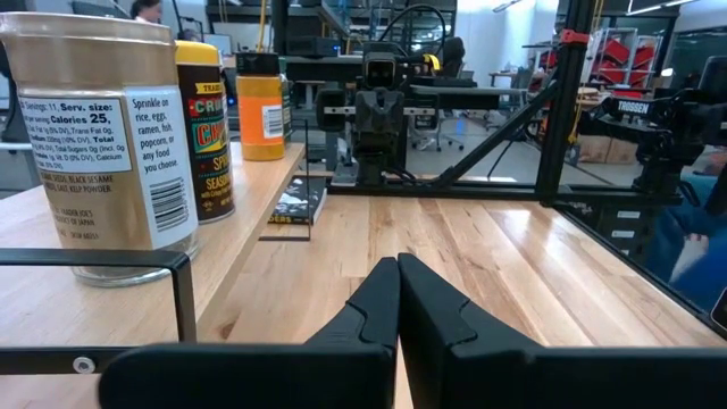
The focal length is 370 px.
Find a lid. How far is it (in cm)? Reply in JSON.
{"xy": [256, 63], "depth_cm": 38.5}
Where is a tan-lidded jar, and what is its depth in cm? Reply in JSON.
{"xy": [92, 63], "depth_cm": 14.1}
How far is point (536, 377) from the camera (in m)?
0.035
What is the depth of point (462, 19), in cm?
457.3
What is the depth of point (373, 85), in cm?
57.4
